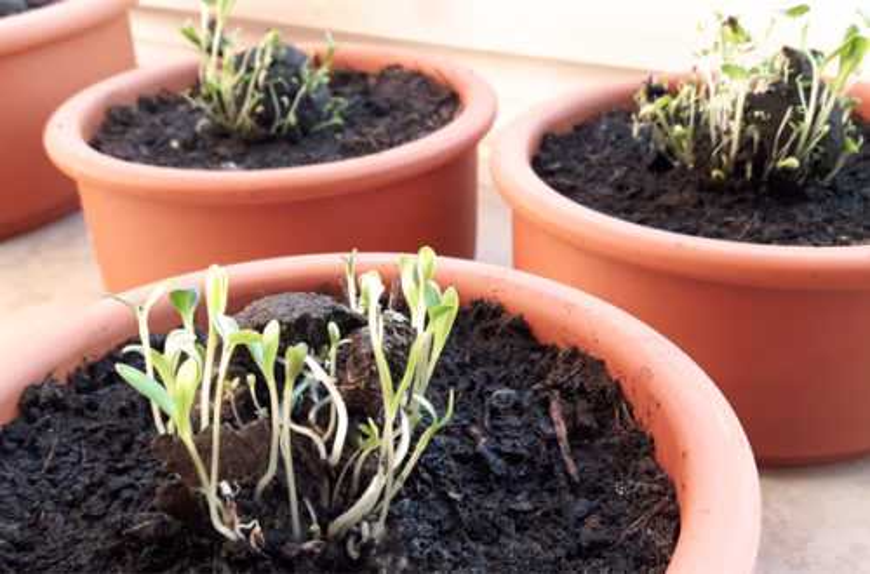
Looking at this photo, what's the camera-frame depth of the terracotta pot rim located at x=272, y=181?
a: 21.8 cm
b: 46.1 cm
b

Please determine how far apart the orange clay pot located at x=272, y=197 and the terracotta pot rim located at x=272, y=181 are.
0.5 cm

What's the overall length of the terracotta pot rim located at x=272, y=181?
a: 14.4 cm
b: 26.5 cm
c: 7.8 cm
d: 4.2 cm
a

